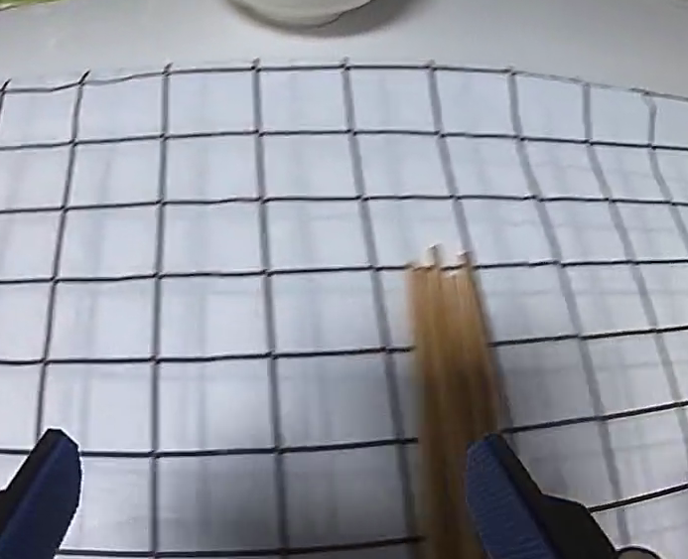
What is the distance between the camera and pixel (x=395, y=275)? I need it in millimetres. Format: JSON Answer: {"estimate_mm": 270}
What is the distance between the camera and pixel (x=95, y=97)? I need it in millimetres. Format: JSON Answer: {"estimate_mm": 289}
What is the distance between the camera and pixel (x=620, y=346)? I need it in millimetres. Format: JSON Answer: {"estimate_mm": 268}
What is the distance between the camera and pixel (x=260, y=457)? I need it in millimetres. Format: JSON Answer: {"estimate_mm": 221}
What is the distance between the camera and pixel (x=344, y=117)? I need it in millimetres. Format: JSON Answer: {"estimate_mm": 306}
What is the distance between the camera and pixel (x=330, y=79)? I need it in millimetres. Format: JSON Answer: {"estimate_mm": 308}
